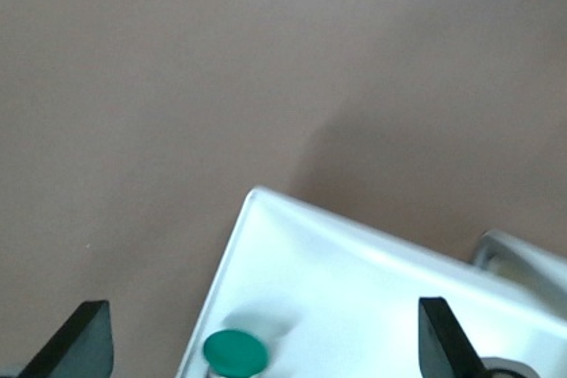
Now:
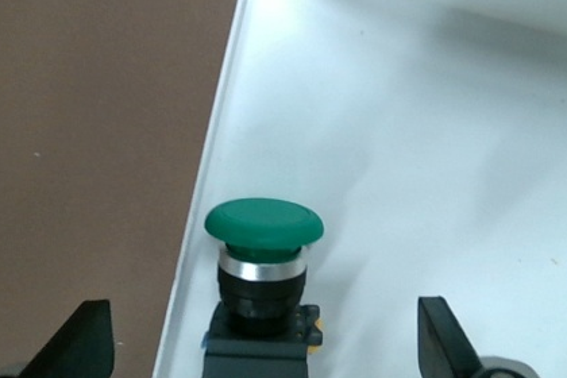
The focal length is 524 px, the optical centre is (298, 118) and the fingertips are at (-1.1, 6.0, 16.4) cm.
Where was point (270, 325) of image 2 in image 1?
out of view
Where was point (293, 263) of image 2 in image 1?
out of view
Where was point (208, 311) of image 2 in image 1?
out of view
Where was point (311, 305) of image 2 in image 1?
out of view
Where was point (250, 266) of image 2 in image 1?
out of view
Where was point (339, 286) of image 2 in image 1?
out of view
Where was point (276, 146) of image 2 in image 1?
[250, 303]
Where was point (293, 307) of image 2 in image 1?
out of view
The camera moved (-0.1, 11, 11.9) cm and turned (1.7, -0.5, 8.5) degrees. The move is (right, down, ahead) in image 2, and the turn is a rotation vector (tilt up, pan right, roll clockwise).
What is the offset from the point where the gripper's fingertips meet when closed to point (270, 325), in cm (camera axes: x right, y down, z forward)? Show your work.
In image 1: out of view, so can't triangulate
Depth ≈ 16.4 cm
Right of the camera = (x − centre x) × depth / focal length = (270 − 298) × 16.4 / 524 = -0.9 cm
Down from the camera = (y − centre y) × depth / focal length = (325 − 118) × 16.4 / 524 = 6.5 cm
Offset = (right, down, depth) − fingertips = (-0.9, 6.5, 16.4) − (-1.1, 6.0, 16.4) = (0.2, 0.5, 0.0) cm
Would the fingertips close on that exact spot? yes
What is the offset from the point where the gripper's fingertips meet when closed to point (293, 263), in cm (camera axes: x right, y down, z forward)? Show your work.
In image 1: out of view, so can't triangulate
Depth ≈ 16.3 cm
Right of the camera = (x − centre x) × depth / focal length = (293 − 298) × 16.3 / 524 = -0.2 cm
Down from the camera = (y − centre y) × depth / focal length = (263 − 118) × 16.3 / 524 = 4.5 cm
Offset = (right, down, depth) − fingertips = (-0.2, 4.5, 16.3) − (-1.1, 6.0, 16.4) = (0.9, -1.5, -0.1) cm
Would the fingertips close on that exact spot? maybe
